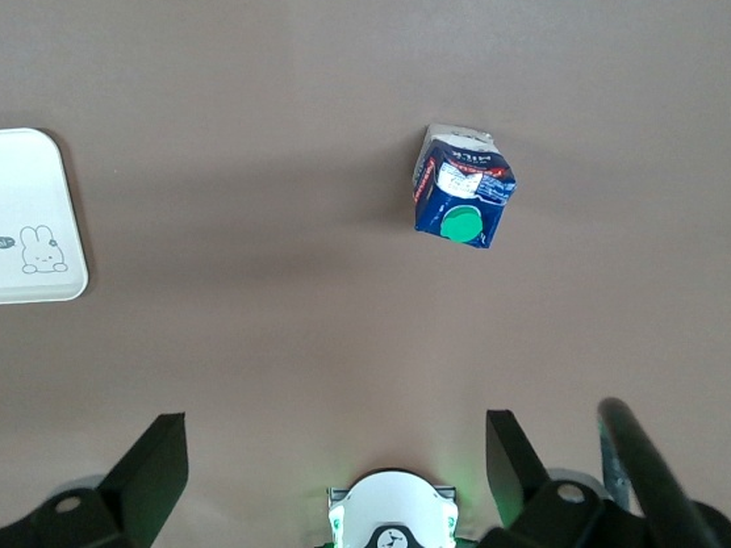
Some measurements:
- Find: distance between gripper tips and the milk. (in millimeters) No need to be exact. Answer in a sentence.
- The milk sits 277 mm from the gripper's fingertips.
